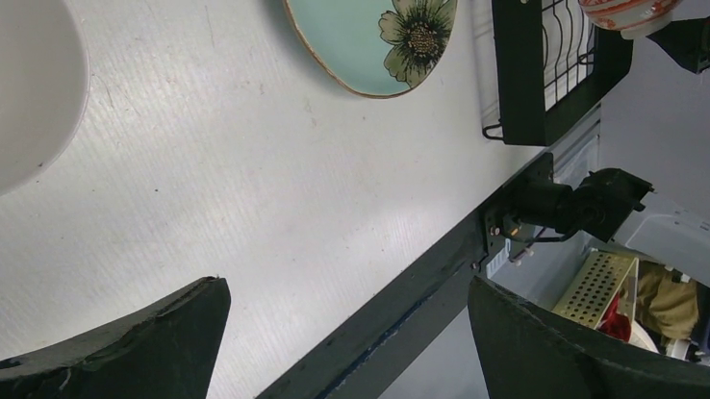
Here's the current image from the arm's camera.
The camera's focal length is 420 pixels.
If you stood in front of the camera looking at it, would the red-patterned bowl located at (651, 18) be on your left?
yes

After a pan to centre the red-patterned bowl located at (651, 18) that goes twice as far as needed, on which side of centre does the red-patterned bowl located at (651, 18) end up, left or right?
left

